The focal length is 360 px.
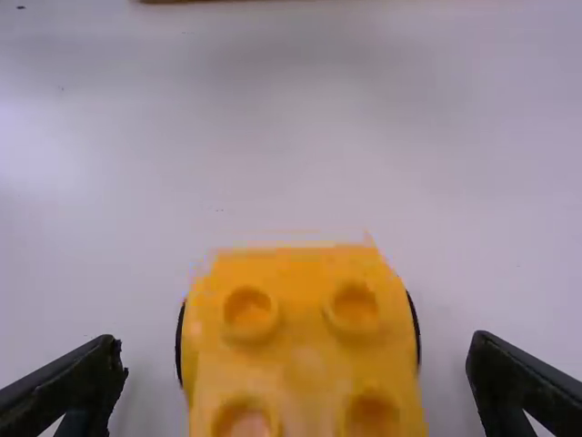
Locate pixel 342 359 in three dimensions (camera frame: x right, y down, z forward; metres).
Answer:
(0.011, 0.029, 0.075)

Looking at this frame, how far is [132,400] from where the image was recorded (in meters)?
0.11

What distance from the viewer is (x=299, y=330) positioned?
79mm

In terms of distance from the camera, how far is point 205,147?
18.3 cm

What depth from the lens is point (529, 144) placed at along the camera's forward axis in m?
0.18

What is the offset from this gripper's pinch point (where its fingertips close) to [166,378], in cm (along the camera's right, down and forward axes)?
(-3.9, 1.3, 1.5)

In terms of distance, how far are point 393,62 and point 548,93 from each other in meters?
0.09

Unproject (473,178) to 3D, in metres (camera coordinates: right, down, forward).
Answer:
(0.083, -0.020, 0.162)

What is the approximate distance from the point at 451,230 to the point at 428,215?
1.1 centimetres

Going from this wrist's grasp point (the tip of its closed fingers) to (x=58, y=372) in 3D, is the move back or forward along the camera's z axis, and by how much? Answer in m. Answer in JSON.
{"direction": "back", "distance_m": 0.023}

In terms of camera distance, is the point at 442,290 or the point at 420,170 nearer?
the point at 442,290

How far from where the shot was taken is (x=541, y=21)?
0.885 ft

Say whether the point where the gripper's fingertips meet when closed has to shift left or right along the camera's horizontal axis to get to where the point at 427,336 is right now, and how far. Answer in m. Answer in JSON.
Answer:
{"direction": "right", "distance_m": 0.044}

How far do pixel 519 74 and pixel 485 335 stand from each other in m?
0.20

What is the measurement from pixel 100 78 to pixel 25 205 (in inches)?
4.47

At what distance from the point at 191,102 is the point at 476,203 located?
163 millimetres

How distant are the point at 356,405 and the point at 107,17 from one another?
35.6 centimetres

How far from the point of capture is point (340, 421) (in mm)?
68

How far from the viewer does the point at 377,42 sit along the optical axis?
0.26m

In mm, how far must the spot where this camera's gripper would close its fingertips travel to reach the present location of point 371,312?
26

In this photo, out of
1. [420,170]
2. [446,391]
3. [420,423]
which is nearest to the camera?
[420,423]

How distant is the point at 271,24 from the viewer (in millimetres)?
281

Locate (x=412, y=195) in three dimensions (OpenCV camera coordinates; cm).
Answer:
(5.3, -1.2, 15.7)

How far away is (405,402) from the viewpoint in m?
0.07

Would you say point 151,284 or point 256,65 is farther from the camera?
point 256,65

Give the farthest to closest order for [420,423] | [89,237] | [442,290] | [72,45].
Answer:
[72,45]
[89,237]
[442,290]
[420,423]

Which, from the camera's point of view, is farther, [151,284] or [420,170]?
[420,170]
